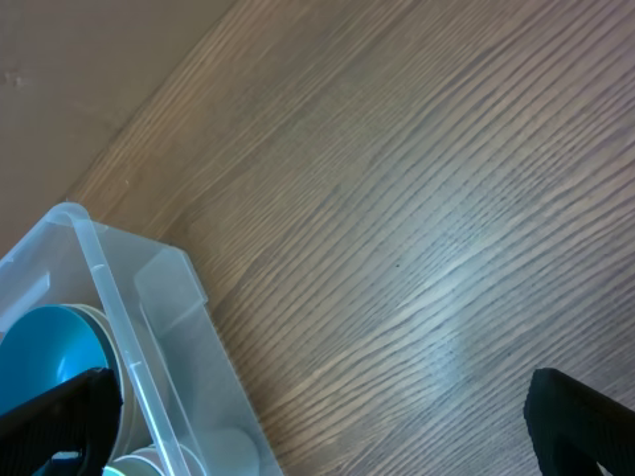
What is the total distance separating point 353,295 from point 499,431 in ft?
0.488

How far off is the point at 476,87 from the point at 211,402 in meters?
0.371

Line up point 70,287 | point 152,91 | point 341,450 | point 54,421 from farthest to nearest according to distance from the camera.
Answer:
point 152,91, point 70,287, point 341,450, point 54,421

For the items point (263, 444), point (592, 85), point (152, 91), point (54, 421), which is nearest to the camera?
point (54, 421)

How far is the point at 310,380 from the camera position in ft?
1.237

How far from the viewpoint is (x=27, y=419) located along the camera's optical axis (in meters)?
0.068

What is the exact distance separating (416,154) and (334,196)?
0.081 meters

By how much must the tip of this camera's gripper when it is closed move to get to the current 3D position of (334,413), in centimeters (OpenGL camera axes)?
(1.5, -11.4, -26.9)

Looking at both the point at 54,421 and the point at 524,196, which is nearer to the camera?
the point at 54,421

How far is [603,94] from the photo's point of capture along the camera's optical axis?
12.28 inches

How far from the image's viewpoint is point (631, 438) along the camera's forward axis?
6.4 cm

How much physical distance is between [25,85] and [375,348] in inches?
16.59

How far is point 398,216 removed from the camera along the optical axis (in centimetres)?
36.4

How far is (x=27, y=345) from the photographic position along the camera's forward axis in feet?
1.377

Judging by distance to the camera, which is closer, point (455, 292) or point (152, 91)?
point (455, 292)

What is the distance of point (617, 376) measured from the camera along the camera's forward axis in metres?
0.287

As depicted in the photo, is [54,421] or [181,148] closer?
[54,421]

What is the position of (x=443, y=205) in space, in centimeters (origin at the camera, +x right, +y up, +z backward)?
(10.3, 2.6, -34.9)

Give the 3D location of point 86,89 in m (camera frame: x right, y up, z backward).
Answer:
(-0.250, 0.161, -0.460)

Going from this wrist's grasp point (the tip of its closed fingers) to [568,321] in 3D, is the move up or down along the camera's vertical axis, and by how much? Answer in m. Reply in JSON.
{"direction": "down", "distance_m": 0.025}

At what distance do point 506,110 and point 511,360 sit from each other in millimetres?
193

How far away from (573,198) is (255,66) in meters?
0.325

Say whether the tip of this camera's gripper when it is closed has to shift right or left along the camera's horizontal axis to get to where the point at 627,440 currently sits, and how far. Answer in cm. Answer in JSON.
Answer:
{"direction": "right", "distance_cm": 4.8}

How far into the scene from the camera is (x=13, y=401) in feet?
1.375

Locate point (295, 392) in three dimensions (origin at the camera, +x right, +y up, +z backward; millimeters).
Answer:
(-19, -137, -381)

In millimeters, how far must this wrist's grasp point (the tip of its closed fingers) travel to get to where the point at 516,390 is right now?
270

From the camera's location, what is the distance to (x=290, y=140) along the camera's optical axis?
16.51 inches
